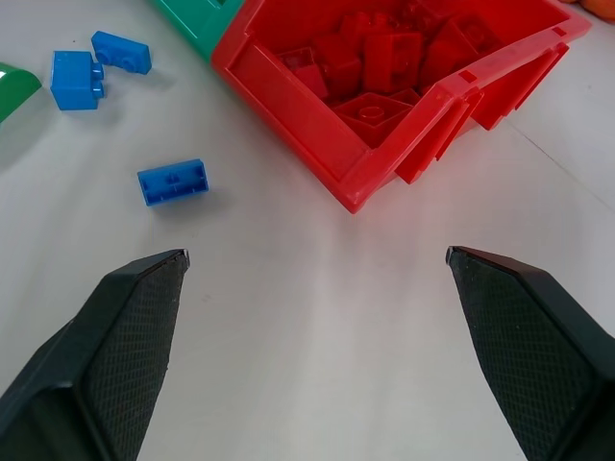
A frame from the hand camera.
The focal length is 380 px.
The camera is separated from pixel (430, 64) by 24.3 centimeters.
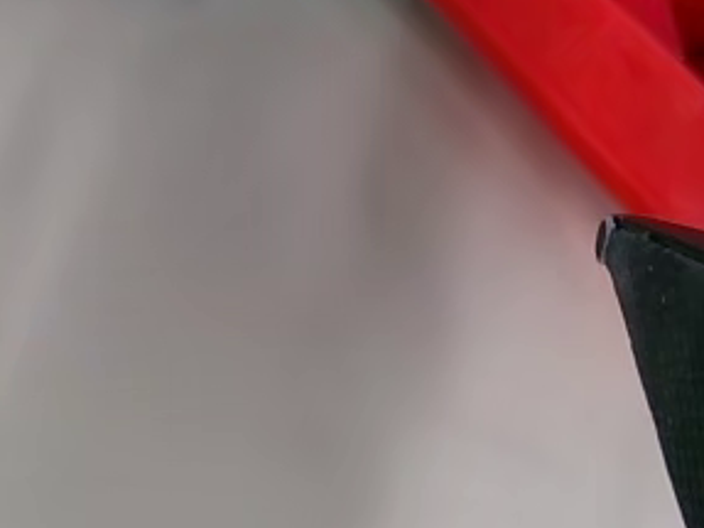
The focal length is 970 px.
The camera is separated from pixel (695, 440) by 9.1 centimeters.
